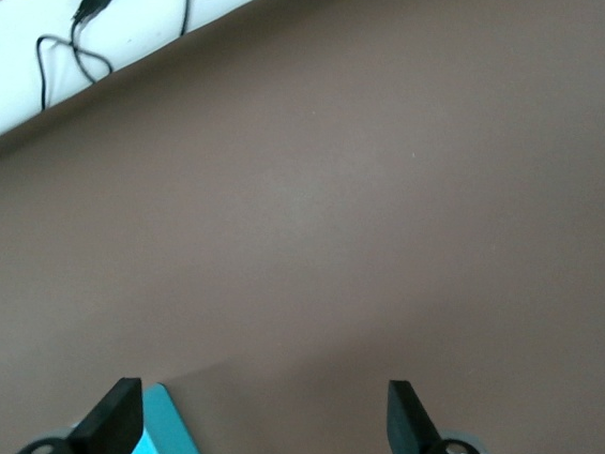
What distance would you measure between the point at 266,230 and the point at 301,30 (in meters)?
0.299

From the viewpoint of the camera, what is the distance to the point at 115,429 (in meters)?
0.125

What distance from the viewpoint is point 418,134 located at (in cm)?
58.7

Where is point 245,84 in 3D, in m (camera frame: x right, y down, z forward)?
(-0.085, -0.212, 0.616)

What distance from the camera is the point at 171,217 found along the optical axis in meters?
0.621

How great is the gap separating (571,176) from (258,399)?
53.3 cm

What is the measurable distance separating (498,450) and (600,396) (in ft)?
0.491

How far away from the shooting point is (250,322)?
0.602 m

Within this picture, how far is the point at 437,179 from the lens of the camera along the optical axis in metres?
0.582

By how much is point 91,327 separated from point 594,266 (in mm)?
725

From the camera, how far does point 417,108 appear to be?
588 mm

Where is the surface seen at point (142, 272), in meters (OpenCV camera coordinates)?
(-0.242, 0.069, 0.623)

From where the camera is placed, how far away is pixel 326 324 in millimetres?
590

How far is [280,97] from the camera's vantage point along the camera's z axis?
0.609 m

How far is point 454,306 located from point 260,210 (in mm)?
303

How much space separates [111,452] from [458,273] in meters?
0.527

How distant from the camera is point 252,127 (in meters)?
0.612

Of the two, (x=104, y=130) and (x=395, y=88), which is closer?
(x=395, y=88)

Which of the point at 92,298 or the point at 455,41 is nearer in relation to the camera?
the point at 455,41

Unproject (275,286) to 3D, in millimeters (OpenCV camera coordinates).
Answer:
(-39, 86, 600)

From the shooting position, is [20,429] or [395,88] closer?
[395,88]
